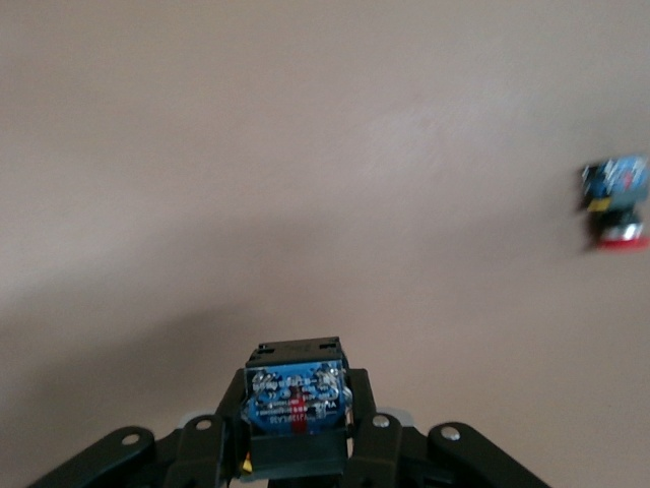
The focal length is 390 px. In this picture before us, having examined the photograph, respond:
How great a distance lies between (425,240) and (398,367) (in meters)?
0.121

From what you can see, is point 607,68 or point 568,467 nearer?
point 607,68

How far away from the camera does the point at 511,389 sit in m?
0.374

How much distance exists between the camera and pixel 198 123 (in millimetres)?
329

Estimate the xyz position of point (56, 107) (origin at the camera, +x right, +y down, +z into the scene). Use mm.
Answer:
(-225, -115, 322)

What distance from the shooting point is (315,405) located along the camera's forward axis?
0.135 metres

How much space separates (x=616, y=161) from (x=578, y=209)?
0.164 ft

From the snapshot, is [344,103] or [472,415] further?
[472,415]

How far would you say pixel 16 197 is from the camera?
330 mm

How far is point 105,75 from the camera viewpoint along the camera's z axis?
1.053ft

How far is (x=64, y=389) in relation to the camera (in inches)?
13.87

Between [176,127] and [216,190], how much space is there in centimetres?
6.2

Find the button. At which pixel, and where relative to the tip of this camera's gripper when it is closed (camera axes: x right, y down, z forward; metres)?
(295, 401), offset (0.000, -0.006, -0.028)

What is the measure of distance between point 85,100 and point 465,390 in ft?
1.390

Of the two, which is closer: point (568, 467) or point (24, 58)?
point (24, 58)

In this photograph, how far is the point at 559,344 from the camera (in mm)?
370

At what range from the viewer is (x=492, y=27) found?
330mm

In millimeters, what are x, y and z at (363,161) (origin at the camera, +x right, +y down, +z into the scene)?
(31, -73, 340)
